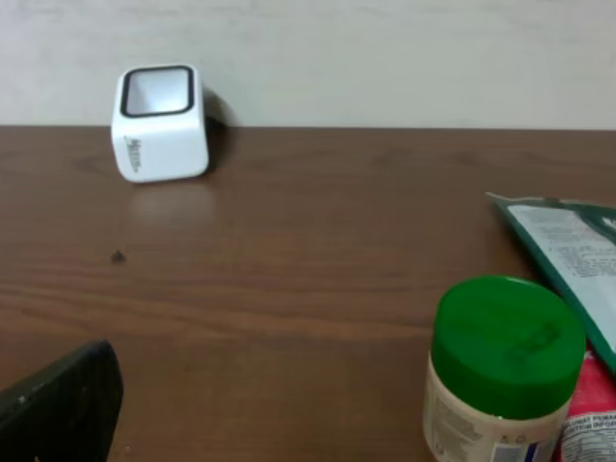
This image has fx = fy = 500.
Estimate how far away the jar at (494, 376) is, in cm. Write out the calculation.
Actual size ≈ 6.0 cm
Edges: (429, 367), (574, 388)
Size in pixels = √((574 - 429)² + (388 - 367)²) = 147 px
Depth = focal length × actual size / size in pixels = 500 × 6.0 / 147 = 20.4 cm
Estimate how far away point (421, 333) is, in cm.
32.5
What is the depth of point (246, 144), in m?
0.580
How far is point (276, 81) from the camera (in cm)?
58.9
